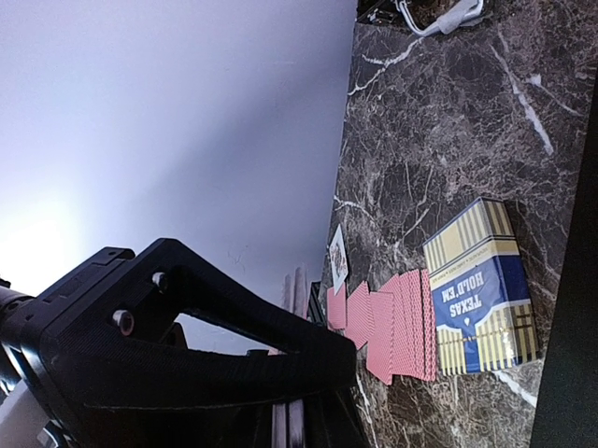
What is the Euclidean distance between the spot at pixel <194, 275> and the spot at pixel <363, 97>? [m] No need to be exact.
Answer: 0.36 m
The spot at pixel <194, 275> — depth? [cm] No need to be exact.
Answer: 11 cm
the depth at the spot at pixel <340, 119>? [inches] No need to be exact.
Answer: 20 in
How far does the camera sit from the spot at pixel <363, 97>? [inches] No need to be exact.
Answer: 15 in
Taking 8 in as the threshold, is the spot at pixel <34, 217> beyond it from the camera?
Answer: yes
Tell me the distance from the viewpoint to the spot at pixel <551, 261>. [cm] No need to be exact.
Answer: 12 cm
